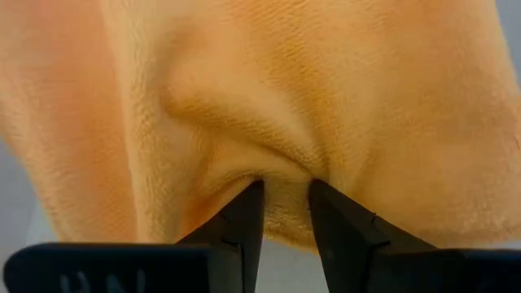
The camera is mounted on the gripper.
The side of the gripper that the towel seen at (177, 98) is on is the left.
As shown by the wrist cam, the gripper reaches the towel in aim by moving up.
